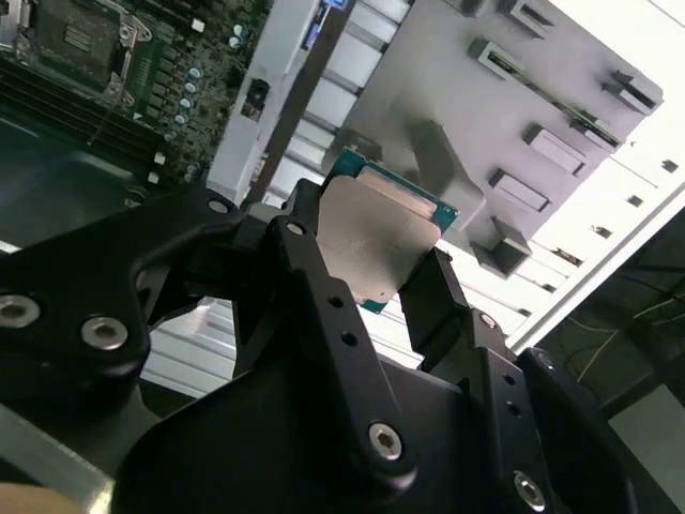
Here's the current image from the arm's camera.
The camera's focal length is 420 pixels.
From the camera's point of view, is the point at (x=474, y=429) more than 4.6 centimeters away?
Yep

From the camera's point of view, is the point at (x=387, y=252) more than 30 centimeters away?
Nope

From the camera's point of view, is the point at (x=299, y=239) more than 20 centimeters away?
Nope

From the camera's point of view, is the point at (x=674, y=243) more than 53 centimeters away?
Yep

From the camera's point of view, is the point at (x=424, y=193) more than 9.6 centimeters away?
Yep

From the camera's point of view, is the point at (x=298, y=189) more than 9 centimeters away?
Yep

